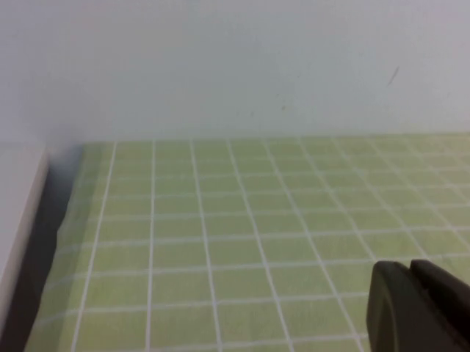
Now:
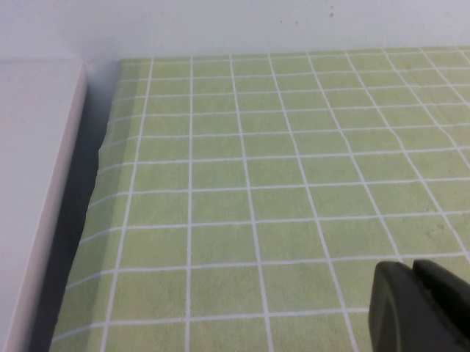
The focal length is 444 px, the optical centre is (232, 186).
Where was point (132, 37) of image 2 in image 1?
[97, 123]
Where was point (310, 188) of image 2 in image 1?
[269, 272]
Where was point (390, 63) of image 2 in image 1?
[340, 149]
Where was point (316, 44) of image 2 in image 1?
[272, 130]
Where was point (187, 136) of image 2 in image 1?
[149, 220]
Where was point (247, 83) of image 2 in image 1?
[208, 167]
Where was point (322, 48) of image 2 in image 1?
[277, 134]
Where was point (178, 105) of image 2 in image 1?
[140, 189]
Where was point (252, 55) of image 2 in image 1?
[212, 140]
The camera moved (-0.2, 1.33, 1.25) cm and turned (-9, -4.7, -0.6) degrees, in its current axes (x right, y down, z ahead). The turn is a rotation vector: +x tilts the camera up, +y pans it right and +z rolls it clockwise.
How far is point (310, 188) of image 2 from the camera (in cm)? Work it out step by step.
Same point in image 1: (269, 272)
Lens distortion: small
With the camera's turn undone = (269, 272) rotated by (9, 4.7, 0.6) degrees = (305, 202)
Parallax in y = 202 - 188 = 14 px
Pixels from centre = 202 - 186 = 16 px
Depth = (focal length * move down - pixels from centre * move ahead) / parallax = (444 * 1.33 - 16 * 1.25) / 14 = (590.52 - 20) / 14 = 570.52 / 14 = 40.8 cm
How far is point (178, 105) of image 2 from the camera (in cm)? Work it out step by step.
Same point in image 1: (140, 189)
Lens distortion: small
With the camera's turn undone = (140, 189) rotated by (9, 4.7, 0.6) degrees = (177, 118)
Parallax in y = 118 - 105 = 13 px
Pixels from centre = 118 - 186 = -68 px
Depth = (focal length * move down - pixels from centre * move ahead) / parallax = (444 * 1.33 - (-68) * 1.25) / 13 = (590.52 - (-85)) / 13 = 675.52 / 13 = 52.0 cm
